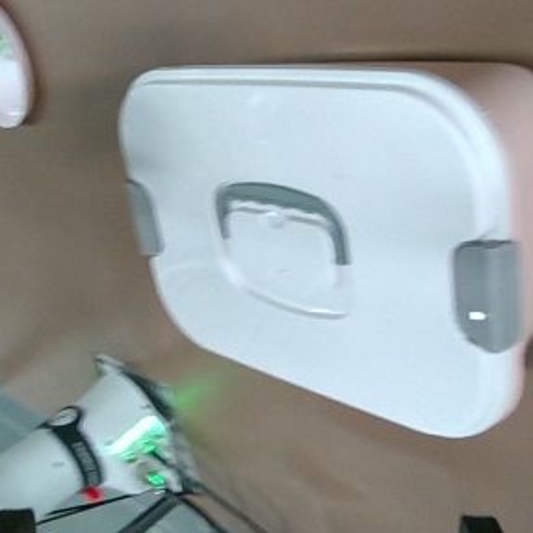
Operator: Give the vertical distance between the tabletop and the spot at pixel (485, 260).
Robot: 6.1 inches.
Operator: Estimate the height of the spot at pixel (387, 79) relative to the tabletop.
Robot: 5.7 inches.
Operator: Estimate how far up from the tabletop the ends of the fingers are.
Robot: 15.4 inches.
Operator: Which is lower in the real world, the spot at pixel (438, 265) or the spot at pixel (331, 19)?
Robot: The spot at pixel (331, 19).
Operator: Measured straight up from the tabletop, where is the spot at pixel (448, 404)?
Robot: 6.1 inches.
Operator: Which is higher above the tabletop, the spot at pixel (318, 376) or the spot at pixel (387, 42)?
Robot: The spot at pixel (318, 376).
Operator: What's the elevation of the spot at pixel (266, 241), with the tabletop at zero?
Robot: 6.0 inches.
